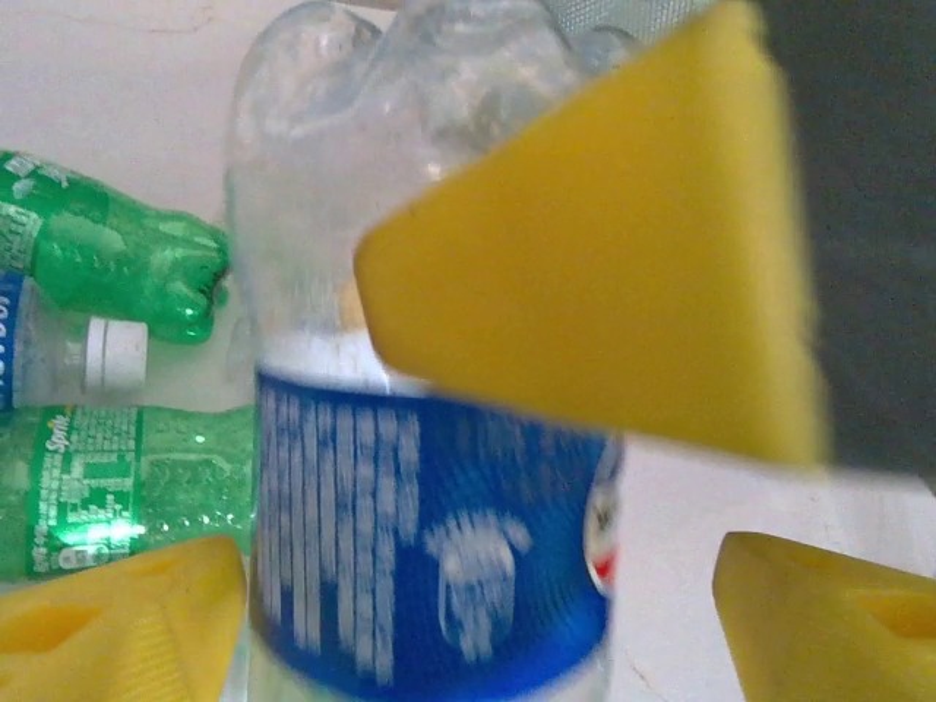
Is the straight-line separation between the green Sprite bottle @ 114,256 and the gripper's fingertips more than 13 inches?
no
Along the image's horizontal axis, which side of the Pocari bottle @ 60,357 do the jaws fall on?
right
